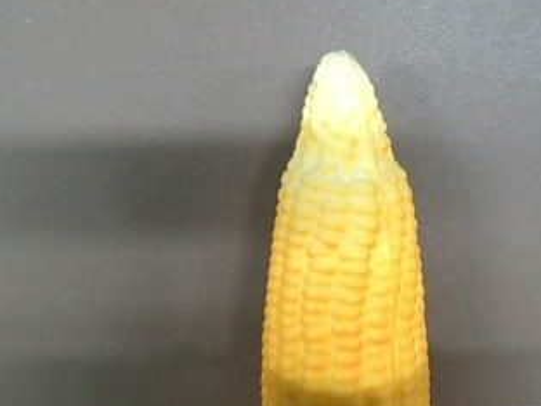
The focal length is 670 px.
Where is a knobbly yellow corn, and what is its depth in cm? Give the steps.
Position in the image: (345, 340)
Endpoints: (264, 321), (423, 321)
Size in the image = 423 - 264 = 159 px
Actual size ≈ 4.1 cm
Depth = focal length * actual size / size in the image = 670 * 4.1 / 159 = 17.3 cm
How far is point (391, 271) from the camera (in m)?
0.167
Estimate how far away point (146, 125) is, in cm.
20.1
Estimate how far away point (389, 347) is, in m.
0.168
